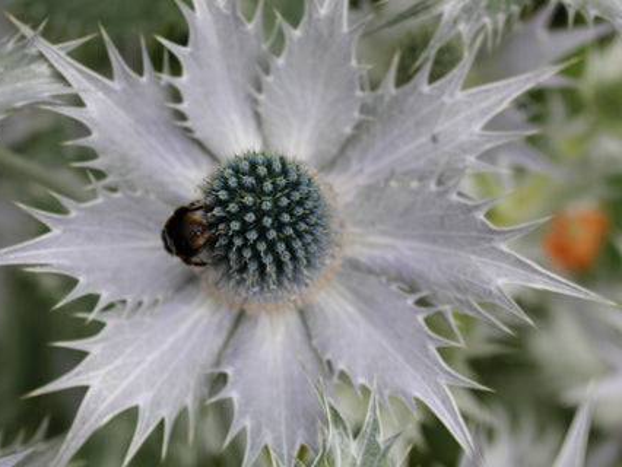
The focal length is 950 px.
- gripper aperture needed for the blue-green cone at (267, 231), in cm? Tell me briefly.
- Measured across, the blue-green cone at (267, 231) comes to 2.0 cm.
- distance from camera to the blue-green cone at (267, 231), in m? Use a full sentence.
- The distance between the lens and the blue-green cone at (267, 231) is 0.152 m.
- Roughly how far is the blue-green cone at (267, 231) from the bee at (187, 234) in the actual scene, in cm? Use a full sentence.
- The actual distance between the blue-green cone at (267, 231) and the bee at (187, 234) is close to 1.6 cm.
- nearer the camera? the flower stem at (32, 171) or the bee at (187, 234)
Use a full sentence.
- When the flower stem at (32, 171) and the bee at (187, 234) are compared by distance to the camera, the closer is the bee.
